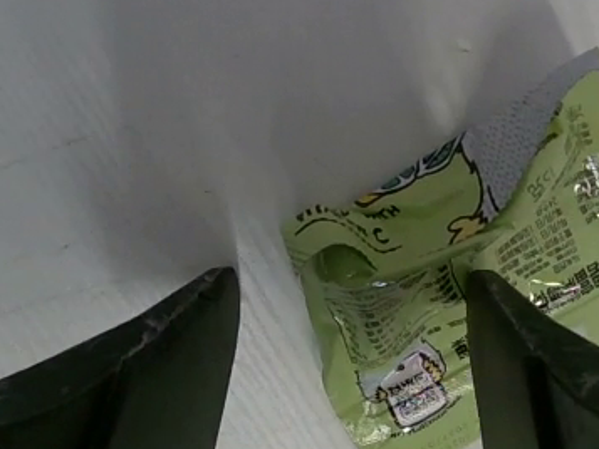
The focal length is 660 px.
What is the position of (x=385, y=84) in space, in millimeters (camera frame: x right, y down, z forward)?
(18, -29, 136)

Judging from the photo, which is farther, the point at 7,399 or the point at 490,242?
the point at 490,242

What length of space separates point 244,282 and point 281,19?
0.199 feet

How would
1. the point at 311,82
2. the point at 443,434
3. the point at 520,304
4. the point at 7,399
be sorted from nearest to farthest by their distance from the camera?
1. the point at 7,399
2. the point at 520,304
3. the point at 311,82
4. the point at 443,434

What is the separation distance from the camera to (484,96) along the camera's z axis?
0.139 metres

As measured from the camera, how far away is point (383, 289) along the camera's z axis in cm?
14.9

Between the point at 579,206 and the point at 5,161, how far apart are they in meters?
0.126

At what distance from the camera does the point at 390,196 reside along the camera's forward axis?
0.143 metres

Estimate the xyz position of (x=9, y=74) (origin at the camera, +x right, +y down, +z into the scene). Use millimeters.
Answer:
(-55, -29, 131)

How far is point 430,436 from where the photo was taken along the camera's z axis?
0.591 ft

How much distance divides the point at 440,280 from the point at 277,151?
0.156 ft

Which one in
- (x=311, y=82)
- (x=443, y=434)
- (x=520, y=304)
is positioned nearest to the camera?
(x=520, y=304)

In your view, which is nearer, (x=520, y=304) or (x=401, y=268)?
(x=520, y=304)

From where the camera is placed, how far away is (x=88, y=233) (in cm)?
14.8

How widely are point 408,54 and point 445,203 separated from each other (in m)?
0.033

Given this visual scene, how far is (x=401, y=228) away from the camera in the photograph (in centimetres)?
14.4

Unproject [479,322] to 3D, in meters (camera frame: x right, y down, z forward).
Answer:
(0.032, 0.018, 0.115)

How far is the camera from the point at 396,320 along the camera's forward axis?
155mm

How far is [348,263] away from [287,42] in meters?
0.049

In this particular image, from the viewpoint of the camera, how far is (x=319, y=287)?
0.151 metres

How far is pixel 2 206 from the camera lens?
0.144 m

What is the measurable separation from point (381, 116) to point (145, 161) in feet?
0.165
